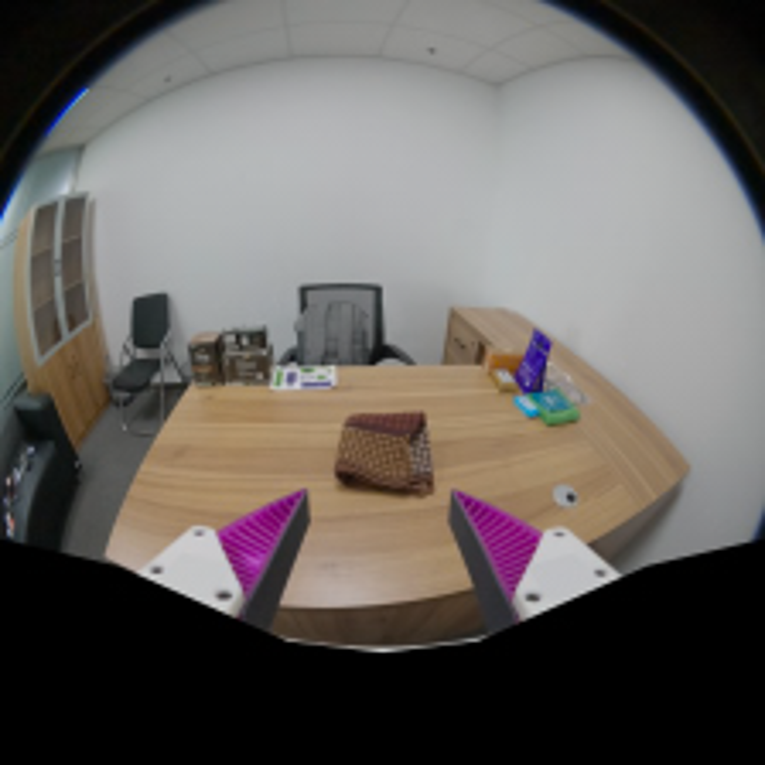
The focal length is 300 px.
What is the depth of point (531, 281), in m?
1.565
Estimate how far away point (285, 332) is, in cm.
194.6
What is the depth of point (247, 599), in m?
0.063
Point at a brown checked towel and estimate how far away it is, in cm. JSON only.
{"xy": [377, 449], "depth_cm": 58.2}
